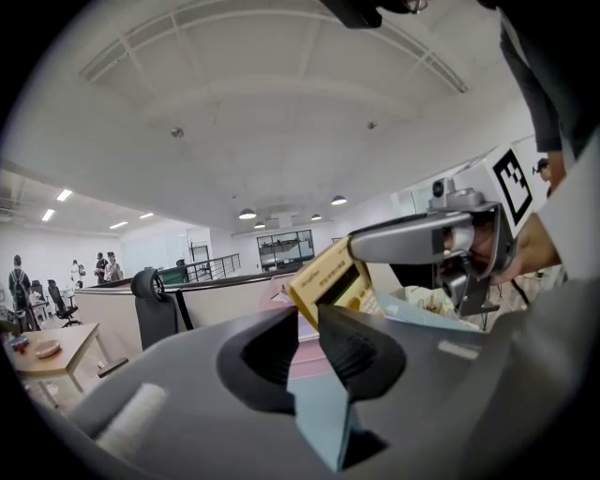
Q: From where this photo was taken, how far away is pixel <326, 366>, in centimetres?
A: 38.2 centimetres.
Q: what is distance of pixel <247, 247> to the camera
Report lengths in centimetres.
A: 785.2 centimetres.
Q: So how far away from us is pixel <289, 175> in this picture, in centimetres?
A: 444.4 centimetres.
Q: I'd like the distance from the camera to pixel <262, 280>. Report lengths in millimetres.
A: 778 millimetres.
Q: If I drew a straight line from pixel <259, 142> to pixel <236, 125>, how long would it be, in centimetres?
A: 68.3 centimetres.
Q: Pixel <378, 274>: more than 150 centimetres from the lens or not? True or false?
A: False.
